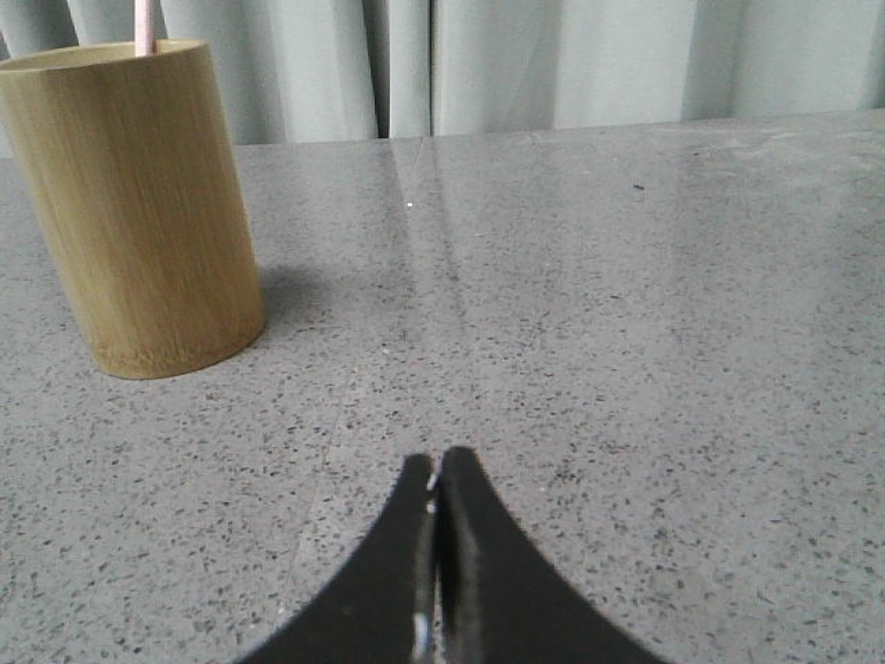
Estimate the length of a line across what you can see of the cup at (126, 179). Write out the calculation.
Physical size ≈ 14.8 cm
Endpoints: (96, 45), (171, 374)
Size in pixels = sqrt((171 - 96)^2 + (374 - 45)^2) = 337 px
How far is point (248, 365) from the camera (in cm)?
30.0
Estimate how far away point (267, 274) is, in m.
0.390
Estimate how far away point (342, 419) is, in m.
0.261
